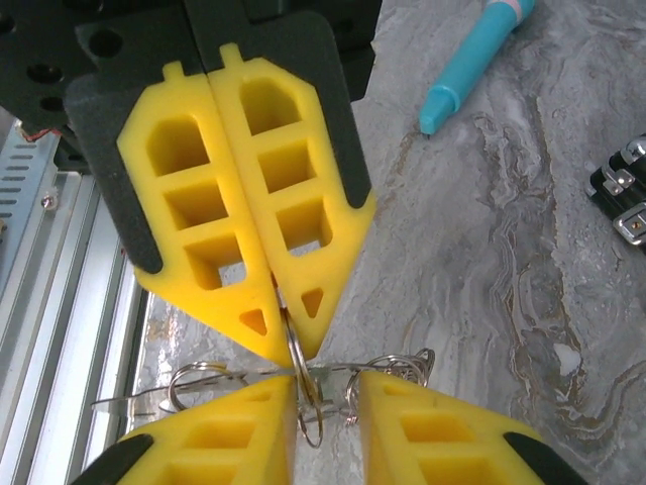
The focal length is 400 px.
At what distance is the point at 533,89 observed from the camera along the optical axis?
0.386 metres

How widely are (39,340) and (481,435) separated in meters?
0.295

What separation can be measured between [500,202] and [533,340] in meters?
0.113

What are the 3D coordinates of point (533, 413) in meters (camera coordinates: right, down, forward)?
(0.137, 0.112, 0.256)

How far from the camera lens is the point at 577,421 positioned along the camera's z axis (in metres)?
0.255

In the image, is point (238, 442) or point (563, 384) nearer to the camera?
point (238, 442)

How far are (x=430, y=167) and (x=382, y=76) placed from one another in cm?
11.3

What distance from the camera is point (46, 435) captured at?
0.778ft

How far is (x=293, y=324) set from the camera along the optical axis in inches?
3.31

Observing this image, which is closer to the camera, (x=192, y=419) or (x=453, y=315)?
(x=192, y=419)

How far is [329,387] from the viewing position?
0.817 feet

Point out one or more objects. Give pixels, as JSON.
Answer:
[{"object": "keys", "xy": [394, 365]}, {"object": "keyring", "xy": [304, 380]}]

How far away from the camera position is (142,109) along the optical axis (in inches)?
2.89

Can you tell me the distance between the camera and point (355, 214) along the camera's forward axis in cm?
8.3

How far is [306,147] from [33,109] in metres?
0.068

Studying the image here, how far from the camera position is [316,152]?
0.080 metres

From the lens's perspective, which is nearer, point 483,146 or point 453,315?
point 453,315

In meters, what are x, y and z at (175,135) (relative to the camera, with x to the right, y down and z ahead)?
(-0.030, -0.021, 0.078)
